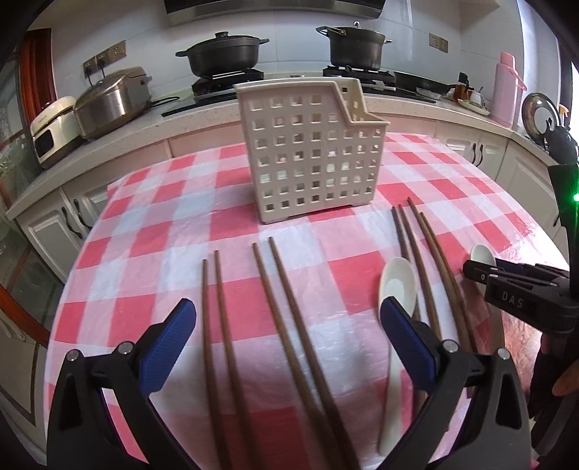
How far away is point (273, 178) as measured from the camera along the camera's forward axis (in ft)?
0.697

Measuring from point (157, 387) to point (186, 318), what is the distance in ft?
0.138

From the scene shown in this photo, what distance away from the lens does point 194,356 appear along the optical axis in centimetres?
14.6

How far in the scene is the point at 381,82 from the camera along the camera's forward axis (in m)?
0.598

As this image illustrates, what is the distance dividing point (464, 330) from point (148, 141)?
1.941 feet

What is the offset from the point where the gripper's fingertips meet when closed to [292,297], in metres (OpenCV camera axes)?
(0.004, 0.014, 0.051)

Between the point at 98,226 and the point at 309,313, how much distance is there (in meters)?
0.372

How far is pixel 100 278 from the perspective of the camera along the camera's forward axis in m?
0.201

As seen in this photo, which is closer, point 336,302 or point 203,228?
point 336,302

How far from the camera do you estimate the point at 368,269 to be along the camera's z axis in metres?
0.199

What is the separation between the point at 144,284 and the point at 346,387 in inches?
8.30

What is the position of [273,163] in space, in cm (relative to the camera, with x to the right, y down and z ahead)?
(-1.4, -7.0, 20.2)

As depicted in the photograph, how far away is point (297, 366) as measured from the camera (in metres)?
0.140

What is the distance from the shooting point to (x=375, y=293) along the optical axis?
18.0cm

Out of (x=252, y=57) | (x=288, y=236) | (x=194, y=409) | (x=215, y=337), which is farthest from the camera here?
(x=252, y=57)

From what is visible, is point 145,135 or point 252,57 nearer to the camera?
point 145,135

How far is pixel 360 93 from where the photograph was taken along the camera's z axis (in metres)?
0.221

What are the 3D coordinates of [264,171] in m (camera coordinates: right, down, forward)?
(-0.023, -0.063, 0.205)

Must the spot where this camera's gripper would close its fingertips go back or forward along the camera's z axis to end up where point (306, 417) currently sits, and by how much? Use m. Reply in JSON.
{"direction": "back", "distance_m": 0.018}

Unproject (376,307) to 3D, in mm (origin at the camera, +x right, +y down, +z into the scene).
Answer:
(72, 58, 169)

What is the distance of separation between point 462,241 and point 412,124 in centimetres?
44.2

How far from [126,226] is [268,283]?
24.7 cm

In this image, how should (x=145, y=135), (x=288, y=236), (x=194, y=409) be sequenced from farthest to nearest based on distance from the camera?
(x=145, y=135)
(x=288, y=236)
(x=194, y=409)

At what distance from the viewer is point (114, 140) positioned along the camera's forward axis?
0.355 m

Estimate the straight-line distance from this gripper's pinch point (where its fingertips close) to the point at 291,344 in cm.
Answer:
4.9

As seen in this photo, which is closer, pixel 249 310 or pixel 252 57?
pixel 249 310

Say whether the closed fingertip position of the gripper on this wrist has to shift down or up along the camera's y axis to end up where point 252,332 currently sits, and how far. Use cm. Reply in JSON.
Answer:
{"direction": "down", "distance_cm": 3.8}
